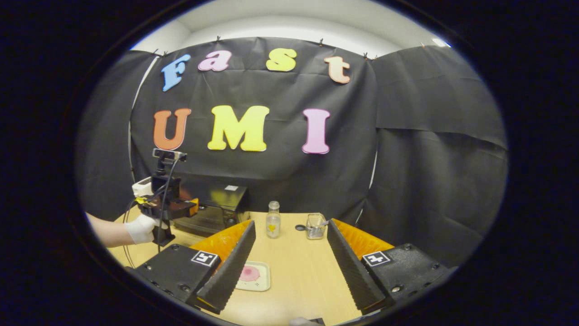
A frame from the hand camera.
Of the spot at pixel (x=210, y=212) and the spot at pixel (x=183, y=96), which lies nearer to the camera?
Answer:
The spot at pixel (x=210, y=212).
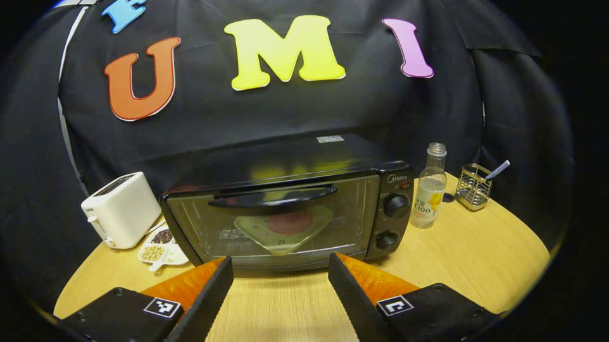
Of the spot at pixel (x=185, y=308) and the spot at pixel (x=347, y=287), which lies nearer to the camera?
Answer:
The spot at pixel (x=185, y=308).
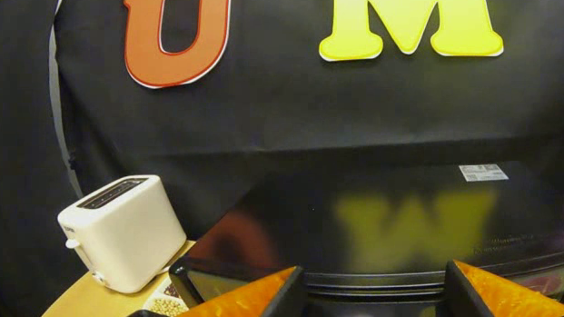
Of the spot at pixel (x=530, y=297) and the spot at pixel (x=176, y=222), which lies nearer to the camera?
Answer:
The spot at pixel (x=530, y=297).
